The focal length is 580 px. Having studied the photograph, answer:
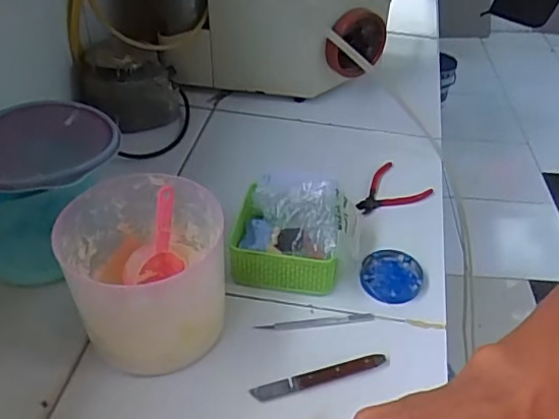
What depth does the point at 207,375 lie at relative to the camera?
0.616 metres

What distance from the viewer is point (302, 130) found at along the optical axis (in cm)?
100.0

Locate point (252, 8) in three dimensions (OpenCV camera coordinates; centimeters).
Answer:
(-4.6, -34.0, 97.7)

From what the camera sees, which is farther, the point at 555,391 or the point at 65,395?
the point at 65,395

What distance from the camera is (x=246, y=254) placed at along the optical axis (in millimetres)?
682

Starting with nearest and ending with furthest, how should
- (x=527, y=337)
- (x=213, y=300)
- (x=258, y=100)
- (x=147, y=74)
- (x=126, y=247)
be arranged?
(x=527, y=337) → (x=213, y=300) → (x=126, y=247) → (x=147, y=74) → (x=258, y=100)

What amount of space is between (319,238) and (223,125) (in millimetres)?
394

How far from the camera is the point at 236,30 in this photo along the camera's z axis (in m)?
1.037

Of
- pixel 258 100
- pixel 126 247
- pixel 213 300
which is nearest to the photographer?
pixel 213 300

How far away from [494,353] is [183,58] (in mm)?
827

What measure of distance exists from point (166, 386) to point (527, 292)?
1400 millimetres

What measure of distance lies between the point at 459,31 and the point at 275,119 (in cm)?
188.7

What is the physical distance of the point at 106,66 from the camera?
92.0 centimetres

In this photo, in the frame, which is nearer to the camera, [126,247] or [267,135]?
[126,247]

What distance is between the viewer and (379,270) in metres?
0.727

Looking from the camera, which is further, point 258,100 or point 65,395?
point 258,100

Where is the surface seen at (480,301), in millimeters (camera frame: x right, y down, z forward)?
(602, 277, 1695)

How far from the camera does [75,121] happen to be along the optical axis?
70.1 centimetres

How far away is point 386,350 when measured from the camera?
0.640 meters

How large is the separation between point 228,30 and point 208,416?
2.304 feet

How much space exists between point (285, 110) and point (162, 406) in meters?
0.573

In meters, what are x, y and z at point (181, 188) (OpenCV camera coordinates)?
(-0.107, -0.023, 0.638)

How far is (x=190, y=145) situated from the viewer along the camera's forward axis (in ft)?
3.273
